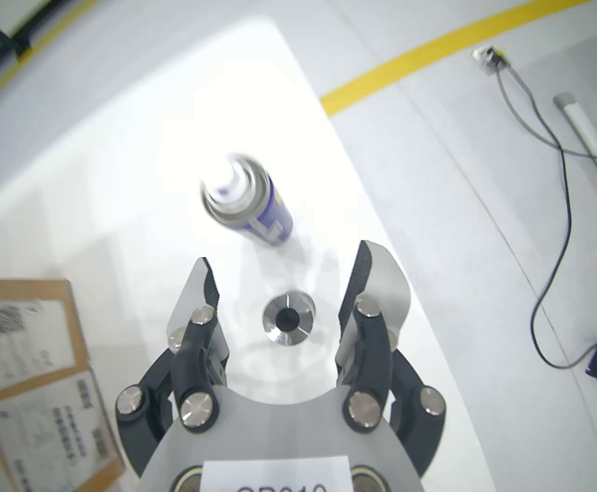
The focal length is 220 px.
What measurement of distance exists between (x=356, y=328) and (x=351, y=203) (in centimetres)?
15.5

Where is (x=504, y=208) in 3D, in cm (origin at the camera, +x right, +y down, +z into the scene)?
(69.2, -9.9, 70.9)

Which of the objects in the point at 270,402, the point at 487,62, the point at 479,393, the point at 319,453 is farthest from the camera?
the point at 487,62

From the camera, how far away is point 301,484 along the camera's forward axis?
0.144 ft

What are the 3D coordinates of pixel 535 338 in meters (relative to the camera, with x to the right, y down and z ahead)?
(0.731, 0.302, 0.626)

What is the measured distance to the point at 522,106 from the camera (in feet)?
2.49

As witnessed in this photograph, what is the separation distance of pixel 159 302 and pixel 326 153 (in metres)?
0.23

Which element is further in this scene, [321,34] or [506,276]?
[321,34]

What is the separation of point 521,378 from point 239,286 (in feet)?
3.01

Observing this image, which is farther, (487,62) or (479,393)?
(487,62)

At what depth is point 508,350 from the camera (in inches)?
25.11

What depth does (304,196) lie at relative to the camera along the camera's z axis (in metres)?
0.22

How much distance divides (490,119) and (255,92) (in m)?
0.95

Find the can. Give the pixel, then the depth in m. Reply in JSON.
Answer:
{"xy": [253, 206], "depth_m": 0.133}

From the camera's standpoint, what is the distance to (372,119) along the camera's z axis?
832 mm

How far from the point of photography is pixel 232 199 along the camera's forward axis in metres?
0.13

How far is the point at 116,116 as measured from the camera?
10.74 inches

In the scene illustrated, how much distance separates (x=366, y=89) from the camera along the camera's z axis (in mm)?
863
